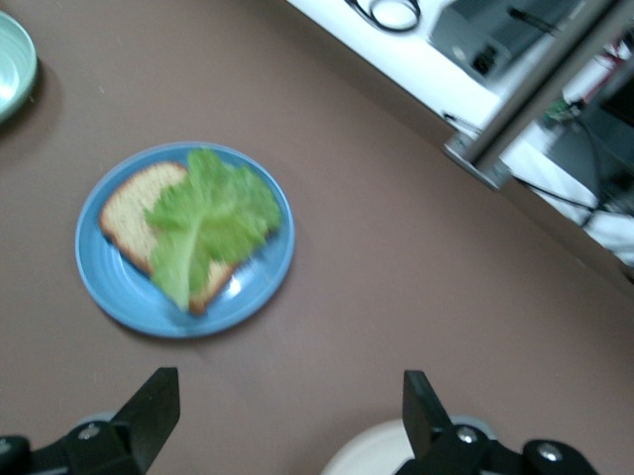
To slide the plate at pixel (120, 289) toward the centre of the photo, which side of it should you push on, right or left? left
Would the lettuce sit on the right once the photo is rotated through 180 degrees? yes
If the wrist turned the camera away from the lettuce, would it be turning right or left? right
